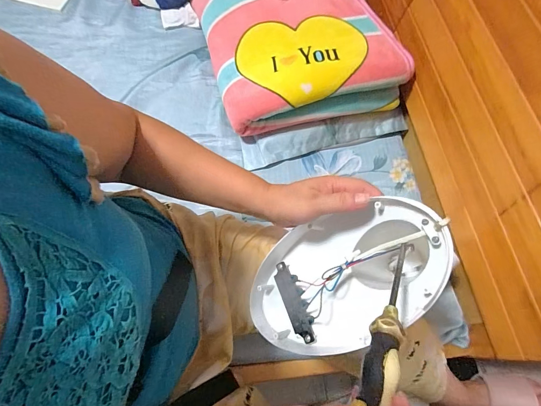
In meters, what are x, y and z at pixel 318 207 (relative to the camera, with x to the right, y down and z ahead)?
(0.049, 0.005, 0.328)

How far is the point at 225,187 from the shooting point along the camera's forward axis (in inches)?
14.19

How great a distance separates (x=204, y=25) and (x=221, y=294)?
723 millimetres

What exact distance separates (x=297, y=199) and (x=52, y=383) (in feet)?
0.812

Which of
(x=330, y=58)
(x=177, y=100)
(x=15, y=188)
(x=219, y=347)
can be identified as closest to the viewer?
(x=15, y=188)

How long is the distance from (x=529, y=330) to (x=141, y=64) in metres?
0.950

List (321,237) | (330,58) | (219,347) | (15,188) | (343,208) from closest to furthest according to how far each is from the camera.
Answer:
1. (15,188)
2. (343,208)
3. (321,237)
4. (219,347)
5. (330,58)

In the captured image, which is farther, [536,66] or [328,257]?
[536,66]

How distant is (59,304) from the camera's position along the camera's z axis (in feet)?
0.712

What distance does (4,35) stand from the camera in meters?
0.225

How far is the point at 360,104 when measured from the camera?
2.292 ft

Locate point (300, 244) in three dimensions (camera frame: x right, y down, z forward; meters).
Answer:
(0.039, 0.053, 0.407)

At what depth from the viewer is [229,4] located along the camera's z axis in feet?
2.546

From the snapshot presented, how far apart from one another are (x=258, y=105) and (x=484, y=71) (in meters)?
0.408

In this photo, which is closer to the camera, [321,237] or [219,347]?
[321,237]

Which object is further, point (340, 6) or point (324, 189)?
point (340, 6)

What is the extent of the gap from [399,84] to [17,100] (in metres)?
0.682

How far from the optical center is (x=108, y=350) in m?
0.242

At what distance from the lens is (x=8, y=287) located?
194 mm

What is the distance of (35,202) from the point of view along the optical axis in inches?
7.91

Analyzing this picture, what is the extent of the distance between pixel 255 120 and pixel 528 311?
57.2 cm

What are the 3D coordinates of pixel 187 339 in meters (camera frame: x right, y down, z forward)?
(-0.104, 0.172, 0.400)

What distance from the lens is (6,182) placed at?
0.183 meters
